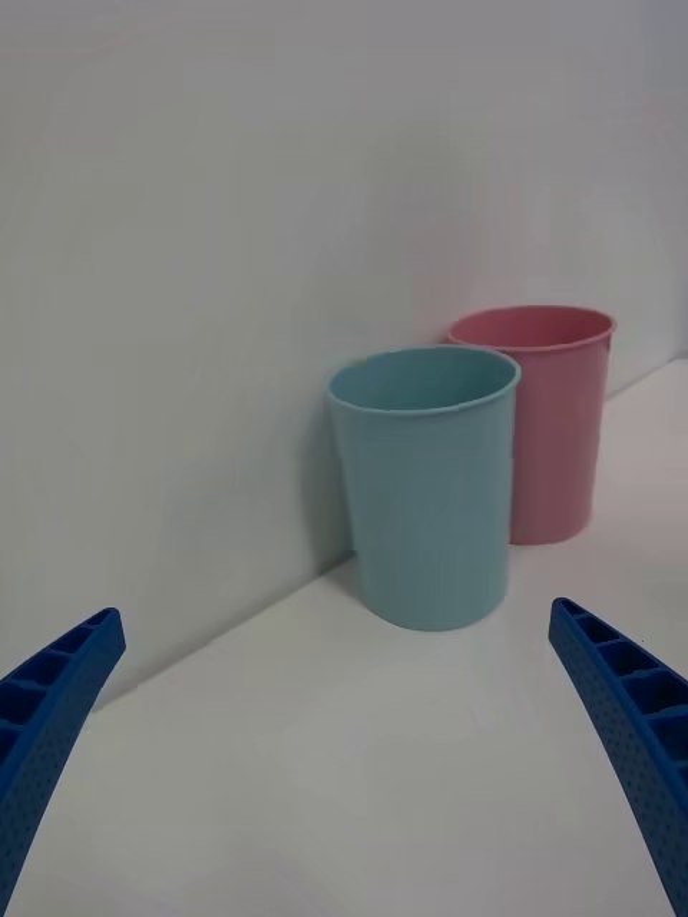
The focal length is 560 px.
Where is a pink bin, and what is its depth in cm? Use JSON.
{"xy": [559, 396], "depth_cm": 53.9}
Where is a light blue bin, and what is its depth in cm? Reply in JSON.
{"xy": [426, 460], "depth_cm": 43.8}
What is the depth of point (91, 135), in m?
0.36
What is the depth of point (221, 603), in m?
0.54
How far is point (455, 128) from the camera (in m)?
0.54
